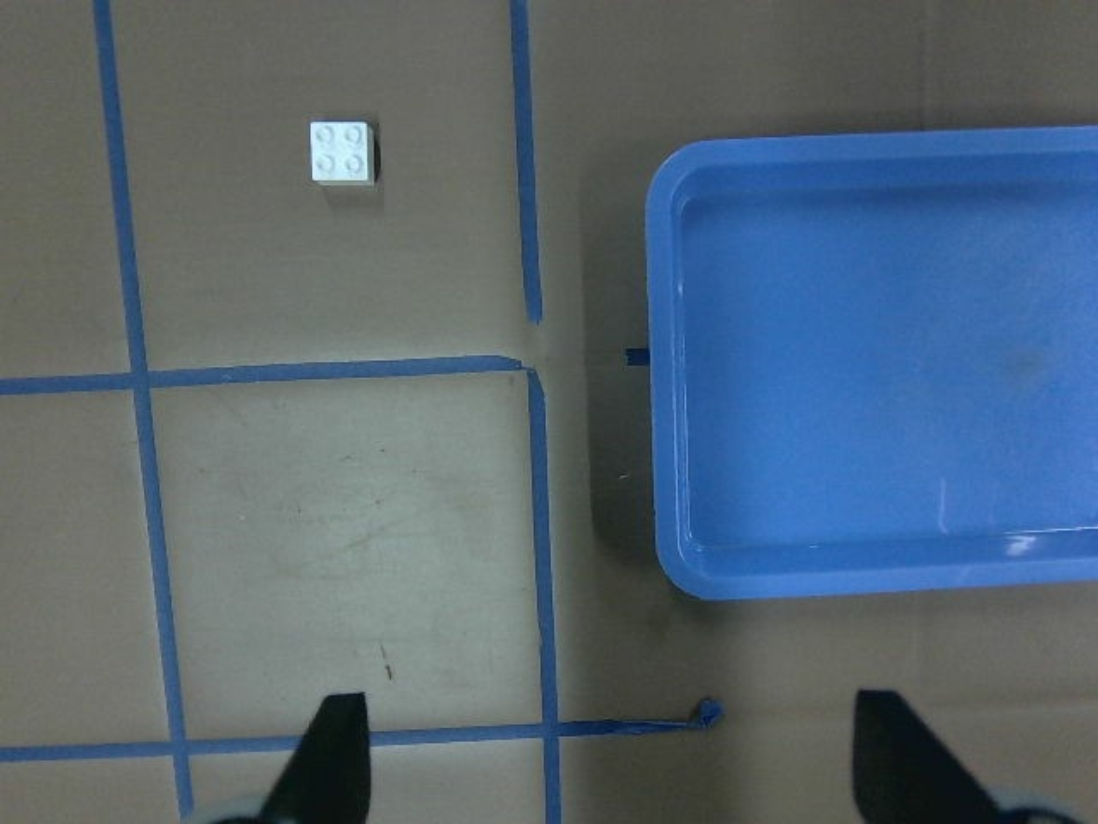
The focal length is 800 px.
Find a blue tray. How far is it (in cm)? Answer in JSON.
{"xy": [875, 301], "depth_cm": 48.4}
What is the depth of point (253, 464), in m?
0.492
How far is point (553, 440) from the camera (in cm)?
49.3
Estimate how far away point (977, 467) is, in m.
0.498
